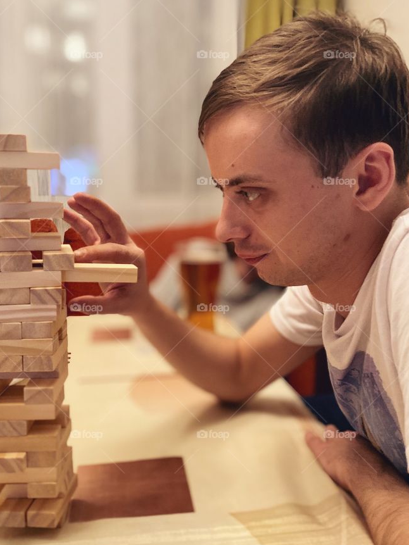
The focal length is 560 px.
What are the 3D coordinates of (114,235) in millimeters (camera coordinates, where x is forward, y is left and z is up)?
(771, 124, 50)

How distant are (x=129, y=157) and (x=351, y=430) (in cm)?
180

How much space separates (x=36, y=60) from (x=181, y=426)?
7.02 ft

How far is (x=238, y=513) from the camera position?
67 centimetres

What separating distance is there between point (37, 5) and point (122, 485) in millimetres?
2464

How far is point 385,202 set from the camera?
2.16ft

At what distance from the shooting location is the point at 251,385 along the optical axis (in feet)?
3.12

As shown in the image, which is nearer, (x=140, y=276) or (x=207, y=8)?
(x=140, y=276)

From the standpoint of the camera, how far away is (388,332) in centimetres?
61

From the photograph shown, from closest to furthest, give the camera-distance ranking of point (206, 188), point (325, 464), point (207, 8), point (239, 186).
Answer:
point (239, 186)
point (325, 464)
point (206, 188)
point (207, 8)

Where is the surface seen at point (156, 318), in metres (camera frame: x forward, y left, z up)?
(0.89, 0.08, -0.07)

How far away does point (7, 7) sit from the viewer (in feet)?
8.13

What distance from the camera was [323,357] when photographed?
116 centimetres

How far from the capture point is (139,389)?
102cm

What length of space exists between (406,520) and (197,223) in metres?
1.77

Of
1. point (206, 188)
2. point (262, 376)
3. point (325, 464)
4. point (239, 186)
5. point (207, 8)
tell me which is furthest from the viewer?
point (207, 8)

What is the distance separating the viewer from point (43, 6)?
256 centimetres

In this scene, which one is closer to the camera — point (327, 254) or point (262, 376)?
point (327, 254)

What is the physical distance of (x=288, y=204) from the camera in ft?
2.02

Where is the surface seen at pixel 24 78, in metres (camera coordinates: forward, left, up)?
(2.50, 0.81, 0.87)

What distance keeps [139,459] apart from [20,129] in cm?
208

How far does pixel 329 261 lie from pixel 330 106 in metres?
0.17
